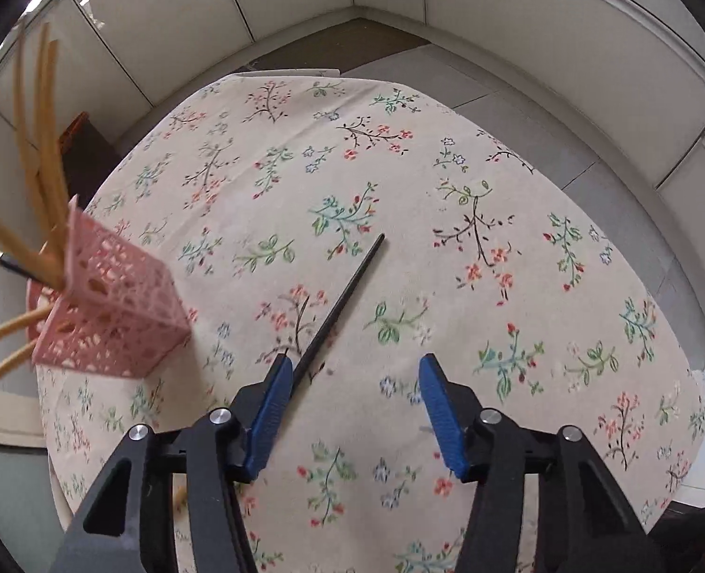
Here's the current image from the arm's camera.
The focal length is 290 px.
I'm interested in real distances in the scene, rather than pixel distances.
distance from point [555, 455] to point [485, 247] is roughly 13 centimetres
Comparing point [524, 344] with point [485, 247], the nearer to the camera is point [524, 344].
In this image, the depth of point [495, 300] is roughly 15 centimetres.
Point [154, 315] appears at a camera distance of 14 centimetres.
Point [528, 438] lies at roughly 7 centimetres from the camera.
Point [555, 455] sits 6 centimetres from the camera.
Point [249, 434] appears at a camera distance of 7 centimetres.
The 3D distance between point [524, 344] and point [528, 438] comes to 8 centimetres.
